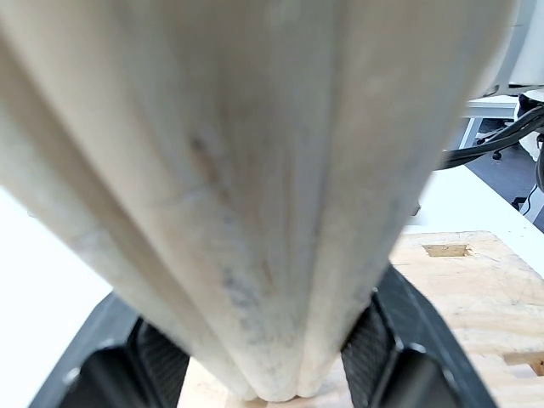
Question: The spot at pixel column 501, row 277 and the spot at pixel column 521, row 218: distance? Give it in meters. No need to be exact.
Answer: Around 0.16 m

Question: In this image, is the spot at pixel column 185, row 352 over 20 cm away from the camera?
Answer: Nope

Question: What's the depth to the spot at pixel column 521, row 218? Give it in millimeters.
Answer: Around 273 mm

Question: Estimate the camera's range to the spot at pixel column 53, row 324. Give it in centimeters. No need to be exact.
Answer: Around 16 cm

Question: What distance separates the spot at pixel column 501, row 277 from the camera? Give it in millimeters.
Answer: Around 167 mm

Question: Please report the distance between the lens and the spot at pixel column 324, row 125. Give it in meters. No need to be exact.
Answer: Around 0.03 m

